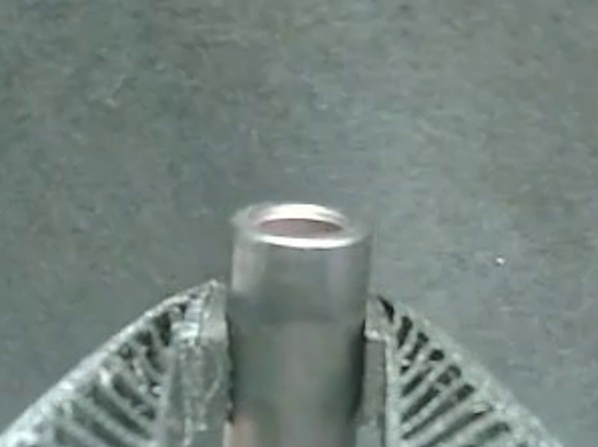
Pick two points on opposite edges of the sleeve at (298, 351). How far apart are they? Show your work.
True span ≈ 1.8 cm
Edge pixels: (229, 348), (363, 355)
Span in pixels = √((363 − 229)² + (355 − 348)²) = 134 px
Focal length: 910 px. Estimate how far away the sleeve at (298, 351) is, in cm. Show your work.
Distance from the camera = focal length × true span / span in pixels = 910 × 1.8 / 134 = 12.2 cm
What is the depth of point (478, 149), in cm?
24.3
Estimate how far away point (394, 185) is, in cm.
24.5
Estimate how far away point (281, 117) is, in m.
0.251
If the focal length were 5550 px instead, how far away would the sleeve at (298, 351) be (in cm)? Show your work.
Distance from the camera = focal length × true span / span in pixels = 5550 × 1.8 / 134 = 74.6 cm
